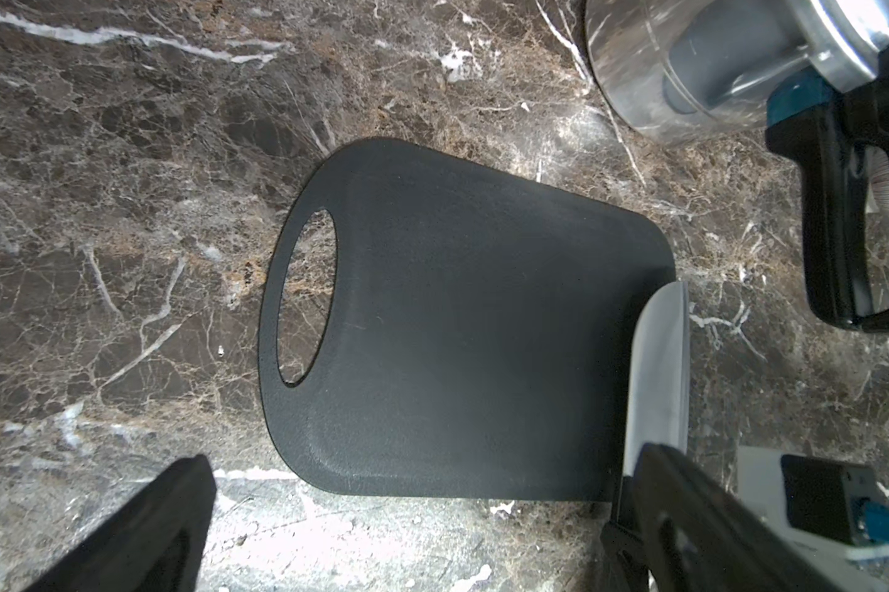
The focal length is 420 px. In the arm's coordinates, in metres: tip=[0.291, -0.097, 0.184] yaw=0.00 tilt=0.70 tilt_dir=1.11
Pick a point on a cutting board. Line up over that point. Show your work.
Cutting board: pixel (461, 391)
Where the gripper would land: (315, 371)
Error right in the picture ≈ 0.097 m
Error up in the picture ≈ -0.018 m
Picture right, in the arm's axes = (cos(yaw), sin(yaw)) = (cos(0.00), sin(0.00)) = (1.000, 0.000)
Picture up, in the arm's axes = (-sin(yaw), cos(yaw)) = (0.000, 1.000)
Move = error right * picture right + error up * picture up = 0.097 * (1.000, 0.000) + (-0.018) * (0.000, 1.000) = (0.097, -0.018) m
Goal = tip + move = (0.291, -0.097) + (0.097, -0.018) = (0.388, -0.115) m
Length of the move = sqrt(0.097^2 + (-0.018)^2) = 0.099 m
Lined up already (within 0.02 m)? 0.099 >= 0.02, so no
